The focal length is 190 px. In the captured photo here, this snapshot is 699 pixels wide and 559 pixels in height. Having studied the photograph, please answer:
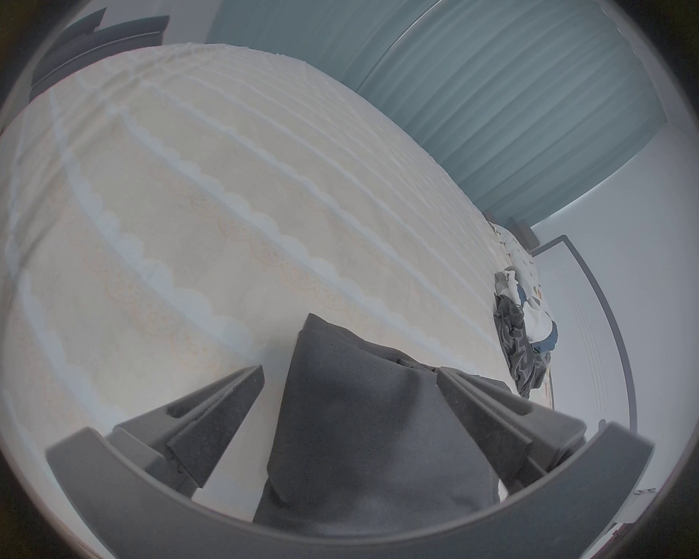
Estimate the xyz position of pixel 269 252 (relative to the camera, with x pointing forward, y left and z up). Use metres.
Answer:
(0.129, 0.057, 0.020)

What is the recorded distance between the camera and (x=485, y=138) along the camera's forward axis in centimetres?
91.4

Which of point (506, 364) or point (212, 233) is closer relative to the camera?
point (212, 233)

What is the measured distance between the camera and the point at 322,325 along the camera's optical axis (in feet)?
0.400

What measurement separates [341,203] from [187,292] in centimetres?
16.8

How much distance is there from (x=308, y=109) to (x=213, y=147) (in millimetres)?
259

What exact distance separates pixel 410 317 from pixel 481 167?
5.012 feet

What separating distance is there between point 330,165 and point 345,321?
0.663ft

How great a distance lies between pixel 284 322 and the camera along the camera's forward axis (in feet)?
0.375

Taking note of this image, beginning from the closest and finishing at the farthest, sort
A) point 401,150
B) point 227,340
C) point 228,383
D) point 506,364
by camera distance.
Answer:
point 228,383 < point 227,340 < point 506,364 < point 401,150

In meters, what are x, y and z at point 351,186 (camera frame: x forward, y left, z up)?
(0.229, -0.003, 0.120)

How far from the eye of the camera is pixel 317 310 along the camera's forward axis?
131mm

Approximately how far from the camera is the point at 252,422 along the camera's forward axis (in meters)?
0.078

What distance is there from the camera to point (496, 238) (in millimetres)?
903

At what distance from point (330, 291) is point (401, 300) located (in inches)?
3.17

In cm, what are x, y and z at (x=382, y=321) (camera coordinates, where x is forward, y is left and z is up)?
(16.2, -3.0, -3.6)

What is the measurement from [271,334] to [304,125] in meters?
0.312

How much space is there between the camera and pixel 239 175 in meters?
0.139

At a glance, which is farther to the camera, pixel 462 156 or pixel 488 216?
pixel 488 216

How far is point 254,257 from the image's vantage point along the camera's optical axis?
4.74 inches

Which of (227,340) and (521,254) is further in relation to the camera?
(521,254)

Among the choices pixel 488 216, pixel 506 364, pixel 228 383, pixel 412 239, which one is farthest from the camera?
pixel 488 216

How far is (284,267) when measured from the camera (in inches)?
5.15
